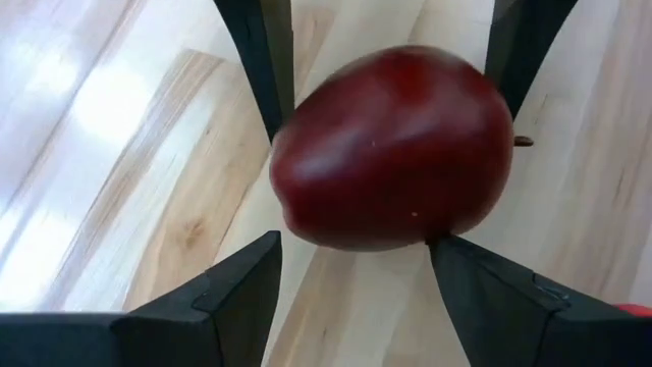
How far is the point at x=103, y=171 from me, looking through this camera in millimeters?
roughly 191 mm

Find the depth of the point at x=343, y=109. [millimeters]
roughly 92 mm

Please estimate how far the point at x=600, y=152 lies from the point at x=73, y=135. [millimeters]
roughly 285 mm

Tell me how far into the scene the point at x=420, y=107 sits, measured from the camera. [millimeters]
roughly 85 mm

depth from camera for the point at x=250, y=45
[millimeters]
roughly 117 mm

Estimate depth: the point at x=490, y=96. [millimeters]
roughly 89 mm

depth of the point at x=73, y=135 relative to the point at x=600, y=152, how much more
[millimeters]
roughly 57 mm

